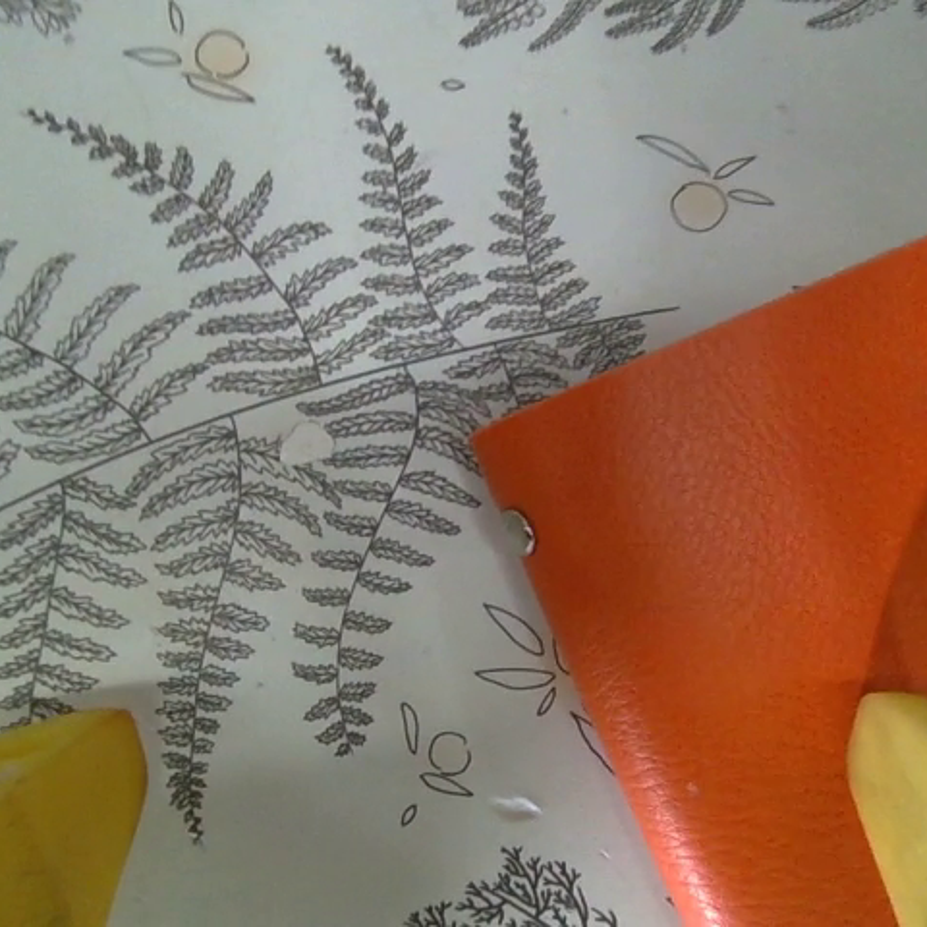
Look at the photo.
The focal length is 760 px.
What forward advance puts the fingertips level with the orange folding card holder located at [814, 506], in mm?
~13 millimeters

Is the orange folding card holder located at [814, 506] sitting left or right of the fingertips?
right

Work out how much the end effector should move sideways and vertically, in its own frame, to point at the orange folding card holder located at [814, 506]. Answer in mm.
40 millimeters to the right, then 26 millimeters up

